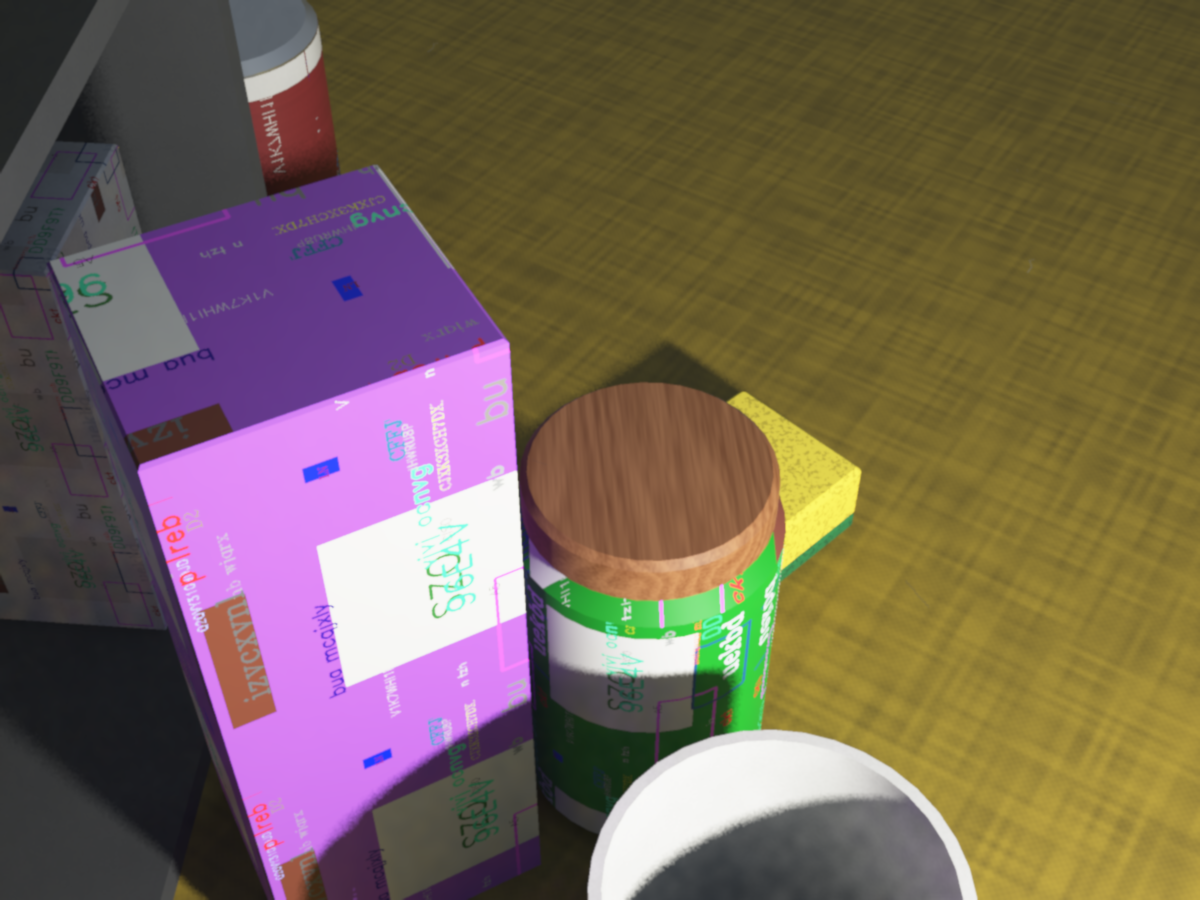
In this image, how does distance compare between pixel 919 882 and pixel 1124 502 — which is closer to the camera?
pixel 919 882

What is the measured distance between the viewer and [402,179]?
0.70m

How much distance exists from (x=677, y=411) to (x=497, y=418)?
9.7 cm

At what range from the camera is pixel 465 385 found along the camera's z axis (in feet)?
1.01

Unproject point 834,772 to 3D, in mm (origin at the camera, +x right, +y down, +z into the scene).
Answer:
(57, 78, 365)

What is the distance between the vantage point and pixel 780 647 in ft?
1.68

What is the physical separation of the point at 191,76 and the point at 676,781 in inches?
10.70

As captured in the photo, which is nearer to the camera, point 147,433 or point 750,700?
point 147,433

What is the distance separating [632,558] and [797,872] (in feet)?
0.34

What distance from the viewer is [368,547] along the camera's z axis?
1.068ft

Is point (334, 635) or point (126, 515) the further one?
point (126, 515)

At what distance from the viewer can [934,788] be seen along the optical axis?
47.4cm

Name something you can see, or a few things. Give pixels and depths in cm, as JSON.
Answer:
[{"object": "box", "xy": [327, 530], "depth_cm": 31.6}]

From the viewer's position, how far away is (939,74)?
30.02 inches

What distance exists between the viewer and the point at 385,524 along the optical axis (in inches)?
12.73

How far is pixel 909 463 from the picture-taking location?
1.879 ft

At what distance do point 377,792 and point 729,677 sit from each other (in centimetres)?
9.7

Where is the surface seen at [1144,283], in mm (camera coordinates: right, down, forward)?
(232, -71, 647)
